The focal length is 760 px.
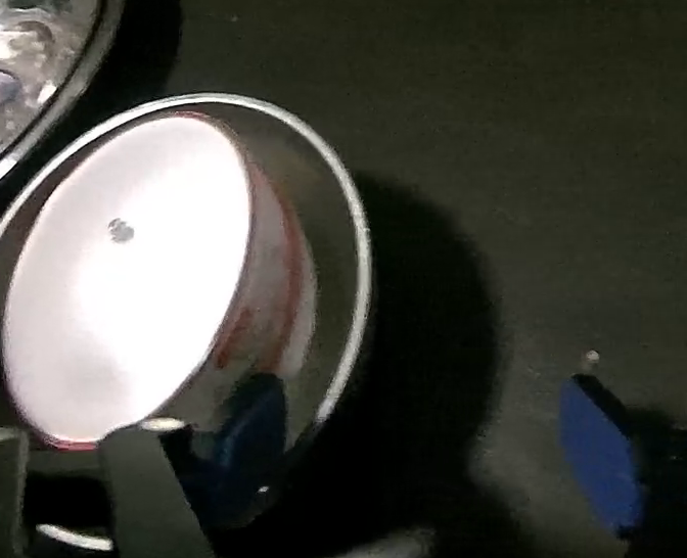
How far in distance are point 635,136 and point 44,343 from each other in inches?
7.15

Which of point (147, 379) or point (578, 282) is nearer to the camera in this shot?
point (147, 379)

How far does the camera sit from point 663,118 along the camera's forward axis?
0.222 metres

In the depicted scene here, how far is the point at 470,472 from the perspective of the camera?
0.198m

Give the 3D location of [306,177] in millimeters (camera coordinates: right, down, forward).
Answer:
(-9, -24, 181)

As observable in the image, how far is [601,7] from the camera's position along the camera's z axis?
24.7 centimetres

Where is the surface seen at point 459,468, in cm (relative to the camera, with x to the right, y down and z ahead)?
(3.0, 5.2, 20.0)

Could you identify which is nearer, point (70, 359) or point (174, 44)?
point (70, 359)

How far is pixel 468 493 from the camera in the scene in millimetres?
196

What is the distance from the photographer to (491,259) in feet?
0.729

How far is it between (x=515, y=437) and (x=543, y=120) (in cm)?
10.4

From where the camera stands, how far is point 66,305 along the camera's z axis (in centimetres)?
18.1

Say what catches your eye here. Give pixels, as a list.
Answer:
- steel bowl [340,256]
- white bowl [127,284]

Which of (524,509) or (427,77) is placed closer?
(524,509)

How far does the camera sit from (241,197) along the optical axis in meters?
0.177

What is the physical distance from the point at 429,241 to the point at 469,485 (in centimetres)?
7.6

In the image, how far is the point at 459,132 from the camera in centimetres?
24.4

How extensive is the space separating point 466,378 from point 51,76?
9.02 inches
